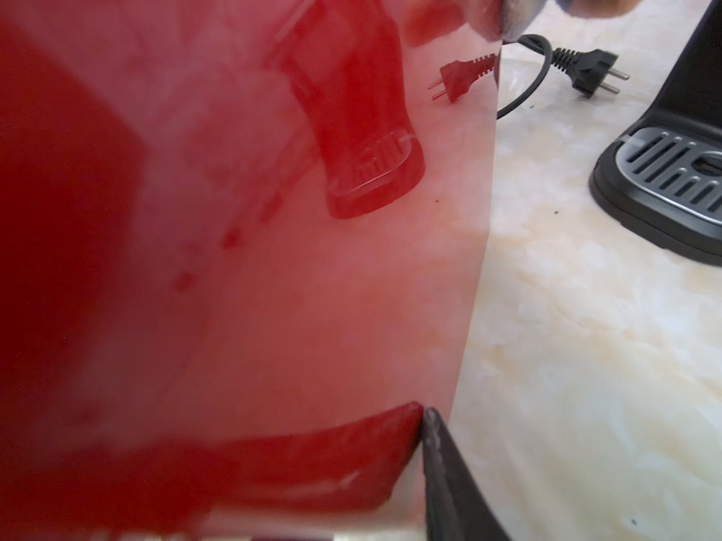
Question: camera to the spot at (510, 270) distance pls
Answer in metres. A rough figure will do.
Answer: 0.21 metres.

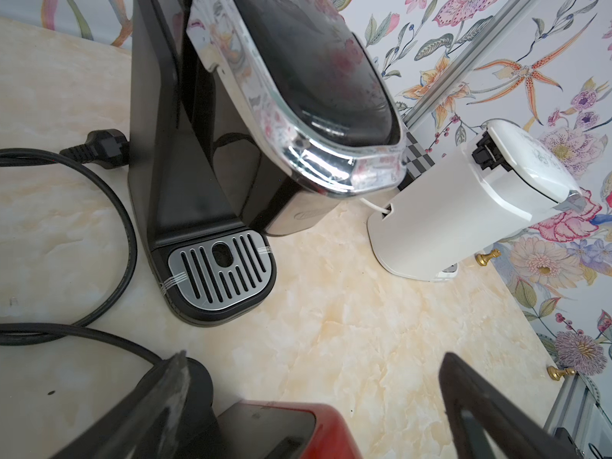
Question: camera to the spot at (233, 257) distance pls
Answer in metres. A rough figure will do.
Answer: 0.28 metres.

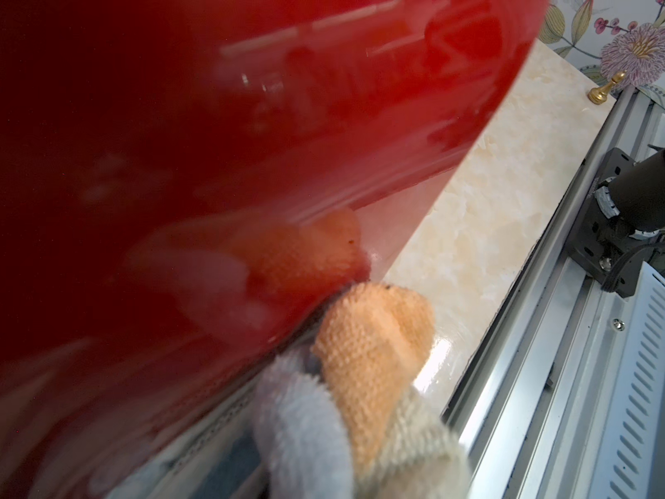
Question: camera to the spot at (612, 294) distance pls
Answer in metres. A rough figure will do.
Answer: 0.25 metres.

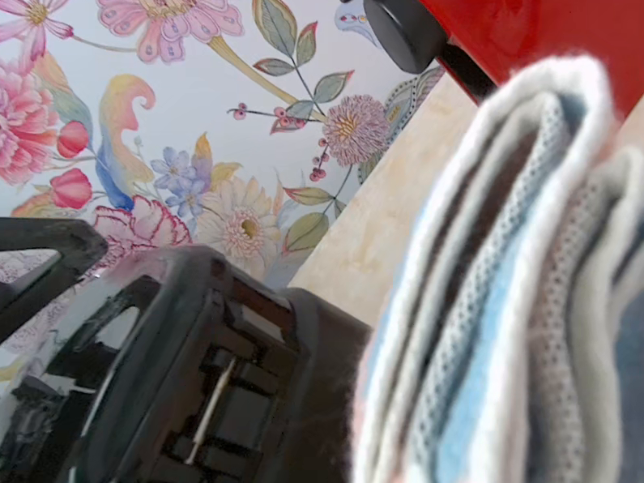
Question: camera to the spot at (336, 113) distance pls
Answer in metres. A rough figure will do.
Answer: 0.71 metres.

